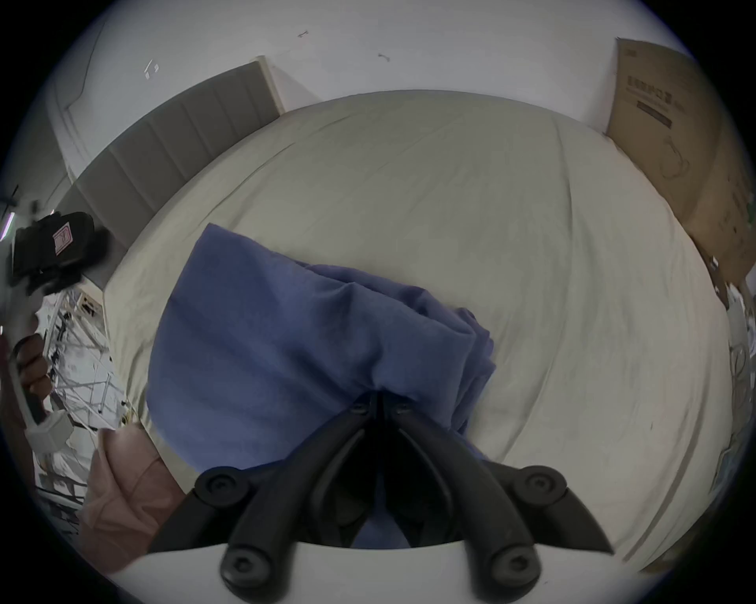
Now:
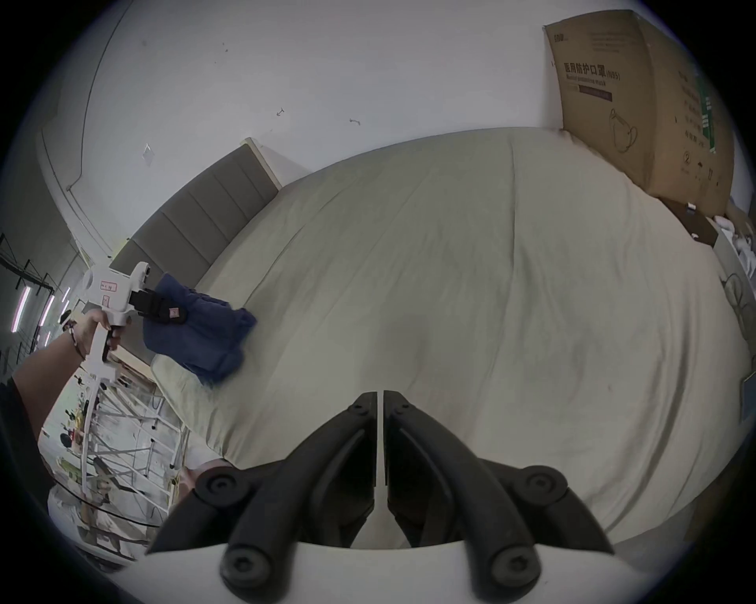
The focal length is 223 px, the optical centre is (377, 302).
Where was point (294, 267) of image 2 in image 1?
[271, 181]
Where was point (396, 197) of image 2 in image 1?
[420, 127]
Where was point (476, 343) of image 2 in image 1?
[529, 328]
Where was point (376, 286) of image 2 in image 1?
[379, 211]
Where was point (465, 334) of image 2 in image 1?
[514, 310]
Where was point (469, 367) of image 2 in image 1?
[516, 366]
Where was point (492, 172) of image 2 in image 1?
[537, 137]
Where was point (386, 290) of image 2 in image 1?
[395, 219]
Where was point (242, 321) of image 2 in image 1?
moved
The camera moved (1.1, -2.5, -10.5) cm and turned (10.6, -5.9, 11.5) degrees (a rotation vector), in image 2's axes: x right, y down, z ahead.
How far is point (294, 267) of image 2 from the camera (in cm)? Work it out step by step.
In image 1: (271, 181)
Lens distortion: too large to triangulate
Estimated depth: about 43.6 cm
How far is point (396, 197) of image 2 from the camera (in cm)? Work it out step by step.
In image 1: (420, 127)
Lens distortion: too large to triangulate
Estimated depth: about 46.7 cm
